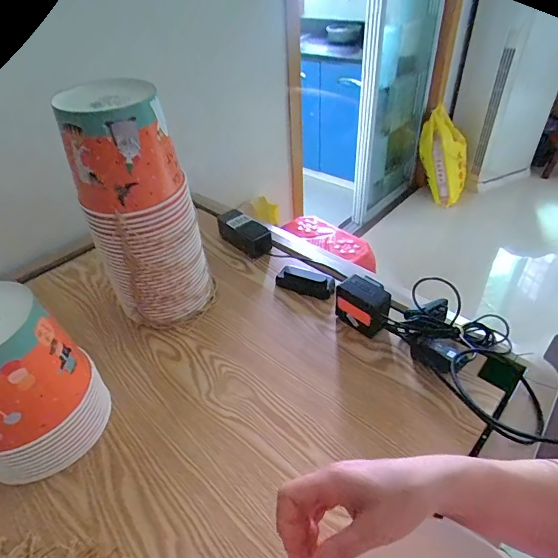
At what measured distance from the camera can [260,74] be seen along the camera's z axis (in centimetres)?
133.0

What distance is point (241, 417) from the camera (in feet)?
1.80

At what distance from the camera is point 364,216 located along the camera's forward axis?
2.54 metres

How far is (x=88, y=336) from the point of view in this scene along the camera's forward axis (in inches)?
27.07

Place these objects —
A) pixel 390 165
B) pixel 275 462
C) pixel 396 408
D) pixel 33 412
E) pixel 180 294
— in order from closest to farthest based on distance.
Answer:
1. pixel 33 412
2. pixel 275 462
3. pixel 396 408
4. pixel 180 294
5. pixel 390 165

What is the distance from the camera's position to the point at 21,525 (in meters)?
0.46

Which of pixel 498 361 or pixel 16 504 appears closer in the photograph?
pixel 16 504

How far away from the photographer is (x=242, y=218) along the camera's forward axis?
2.836ft

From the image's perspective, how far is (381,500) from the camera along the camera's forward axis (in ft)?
0.96

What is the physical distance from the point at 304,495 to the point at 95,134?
0.47 metres

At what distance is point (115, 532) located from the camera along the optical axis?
0.45 m

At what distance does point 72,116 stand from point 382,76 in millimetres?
2197

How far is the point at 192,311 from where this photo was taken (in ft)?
2.31

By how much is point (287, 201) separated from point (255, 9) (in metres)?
0.75

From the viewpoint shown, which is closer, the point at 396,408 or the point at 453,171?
the point at 396,408

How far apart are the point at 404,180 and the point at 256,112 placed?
154.1 cm

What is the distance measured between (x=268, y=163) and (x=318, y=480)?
1.48 metres

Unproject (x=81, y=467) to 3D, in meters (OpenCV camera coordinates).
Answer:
(-0.252, 0.241, 0.509)

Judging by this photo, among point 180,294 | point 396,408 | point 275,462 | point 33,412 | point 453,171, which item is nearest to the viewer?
point 33,412

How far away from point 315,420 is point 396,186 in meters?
2.37

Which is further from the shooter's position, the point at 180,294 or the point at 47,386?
the point at 180,294

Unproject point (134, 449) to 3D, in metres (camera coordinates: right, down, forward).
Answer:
(-0.190, 0.224, 0.521)

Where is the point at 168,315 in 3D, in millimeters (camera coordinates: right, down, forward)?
(-189, 62, 676)
